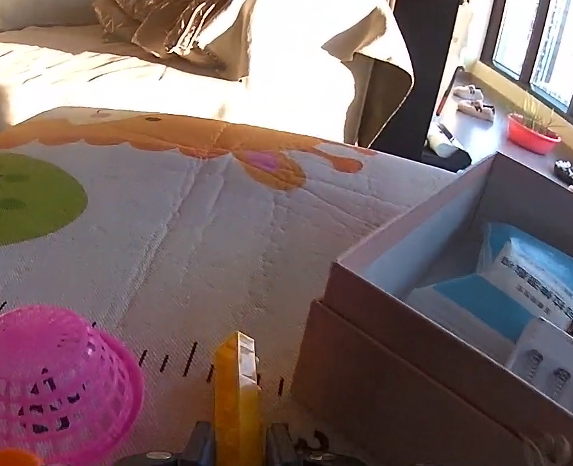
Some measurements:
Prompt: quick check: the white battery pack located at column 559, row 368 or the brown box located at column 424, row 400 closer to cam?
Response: the brown box

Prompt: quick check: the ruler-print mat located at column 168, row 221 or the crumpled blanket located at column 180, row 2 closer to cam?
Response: the ruler-print mat

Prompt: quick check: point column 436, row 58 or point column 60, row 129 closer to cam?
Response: point column 60, row 129

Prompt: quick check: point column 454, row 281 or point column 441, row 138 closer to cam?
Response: point column 454, row 281

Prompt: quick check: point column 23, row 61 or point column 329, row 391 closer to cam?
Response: point column 329, row 391

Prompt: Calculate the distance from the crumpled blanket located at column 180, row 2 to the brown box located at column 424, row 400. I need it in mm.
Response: around 923 millimetres

